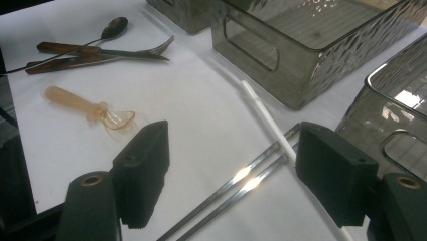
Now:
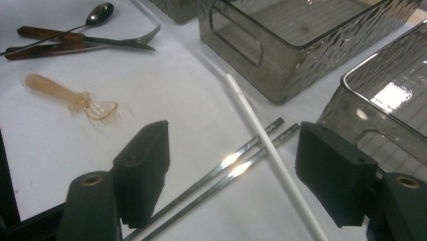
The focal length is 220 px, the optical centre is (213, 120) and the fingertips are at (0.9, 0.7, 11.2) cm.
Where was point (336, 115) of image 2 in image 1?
[359, 118]
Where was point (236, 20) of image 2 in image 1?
[250, 27]
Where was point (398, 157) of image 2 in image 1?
out of view
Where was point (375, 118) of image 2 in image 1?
[403, 119]
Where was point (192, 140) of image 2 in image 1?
[210, 147]
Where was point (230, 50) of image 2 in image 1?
[244, 57]
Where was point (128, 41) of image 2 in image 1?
[142, 52]
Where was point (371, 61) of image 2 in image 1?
[394, 61]
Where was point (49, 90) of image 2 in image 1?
[68, 102]
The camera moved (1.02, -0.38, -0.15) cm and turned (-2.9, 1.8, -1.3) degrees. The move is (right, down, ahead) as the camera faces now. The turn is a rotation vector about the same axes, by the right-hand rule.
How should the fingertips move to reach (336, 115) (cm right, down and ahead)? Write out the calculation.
Same point in image 1: (359, 118)
Lens distortion: small
With the camera's turn undone = (359, 118) rotated by (2.9, -1.8, 1.3) degrees = (350, 110)
Parallax in x = 350 - 336 = 14 px
Pixels from centre = 350 - 213 = 137 px
Depth = (focal length * move right - pixels from centre * move ahead) / parallax = (220 * 1.02 - 137 * (-0.15)) / 14 = (224.4 - (-20.55)) / 14 = 244.95 / 14 = 17.5 cm
Right of the camera = (x - centre x) * depth / focal length = (336 - 213) * 17.5 / 220 = 9.8 cm
Down from the camera = (y - centre y) * depth / focal length = (115 - 120) * 17.5 / 220 = -0.4 cm
From the fingertips = (right, down, depth) - fingertips = (9.8, -0.4, 17.5) - (0.9, 0.7, 11.2) = (8.9, -1.1, 6.3) cm
Would the fingertips close on that exact spot? no
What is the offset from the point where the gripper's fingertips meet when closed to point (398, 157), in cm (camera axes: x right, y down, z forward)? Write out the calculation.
Same point in image 1: out of view, so can't triangulate
Estimated depth: about 18.6 cm
Right of the camera: about 15.8 cm
Down from the camera: about 3.1 cm
From the fingertips = (right, down, depth) - fingertips = (15.8, 3.1, 18.6) - (0.9, 0.7, 11.2) = (14.9, 2.4, 7.4) cm
Would the fingertips close on that exact spot? no
